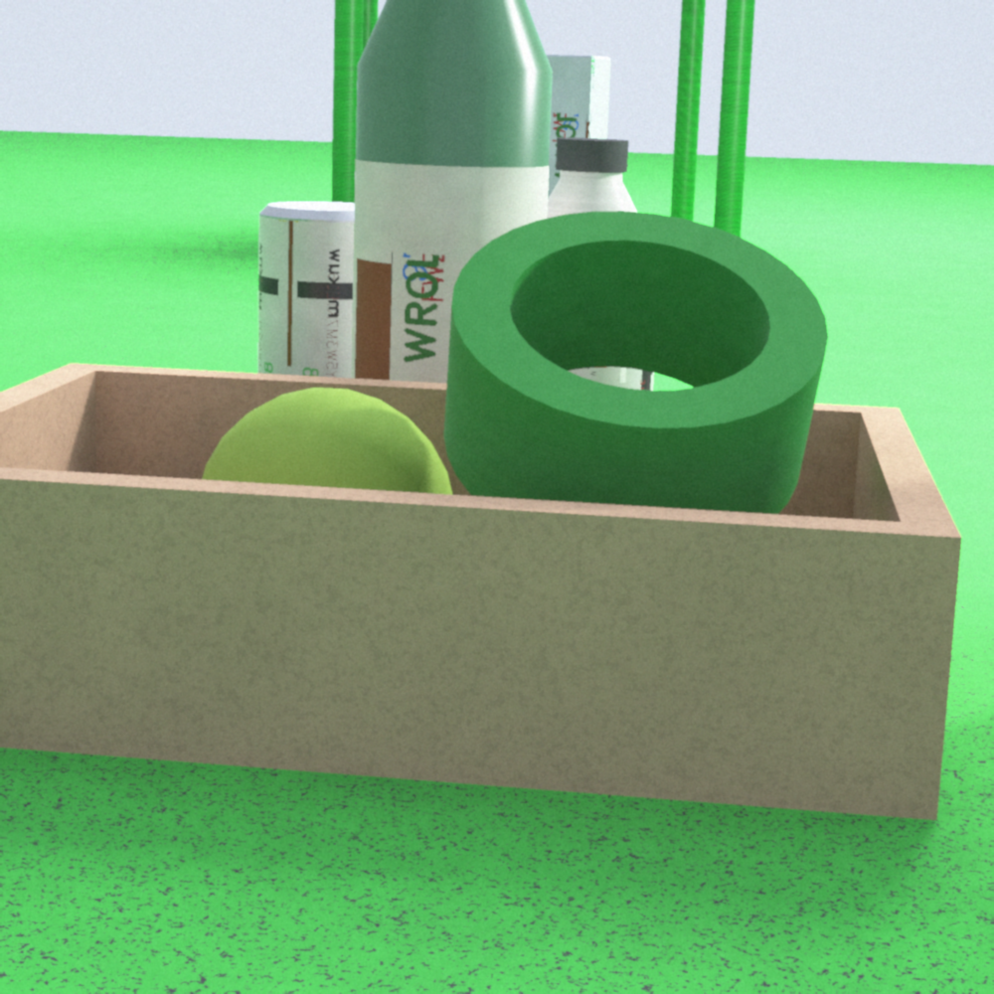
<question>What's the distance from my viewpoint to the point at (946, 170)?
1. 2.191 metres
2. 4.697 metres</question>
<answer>2.</answer>
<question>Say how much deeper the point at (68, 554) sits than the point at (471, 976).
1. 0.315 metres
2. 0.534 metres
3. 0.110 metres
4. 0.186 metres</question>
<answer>3.</answer>
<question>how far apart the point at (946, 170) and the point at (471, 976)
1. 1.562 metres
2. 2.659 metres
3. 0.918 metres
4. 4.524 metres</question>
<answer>4.</answer>
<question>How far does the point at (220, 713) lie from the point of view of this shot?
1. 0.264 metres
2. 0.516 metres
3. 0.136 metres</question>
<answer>2.</answer>
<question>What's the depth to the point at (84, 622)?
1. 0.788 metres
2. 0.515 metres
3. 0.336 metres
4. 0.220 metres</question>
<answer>2.</answer>
